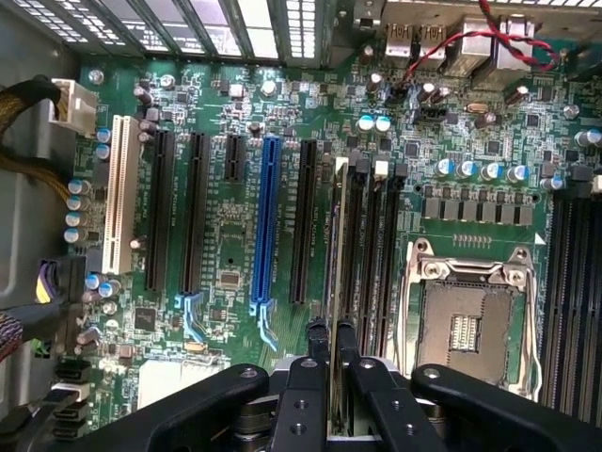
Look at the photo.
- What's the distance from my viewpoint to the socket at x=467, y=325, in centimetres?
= 20.6
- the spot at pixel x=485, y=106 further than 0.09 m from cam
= yes
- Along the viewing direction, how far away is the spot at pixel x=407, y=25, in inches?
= 7.5
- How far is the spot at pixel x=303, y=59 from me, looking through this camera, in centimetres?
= 19.9
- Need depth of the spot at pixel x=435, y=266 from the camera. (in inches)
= 8.0
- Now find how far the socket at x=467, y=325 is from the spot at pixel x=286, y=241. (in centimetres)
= 11.2
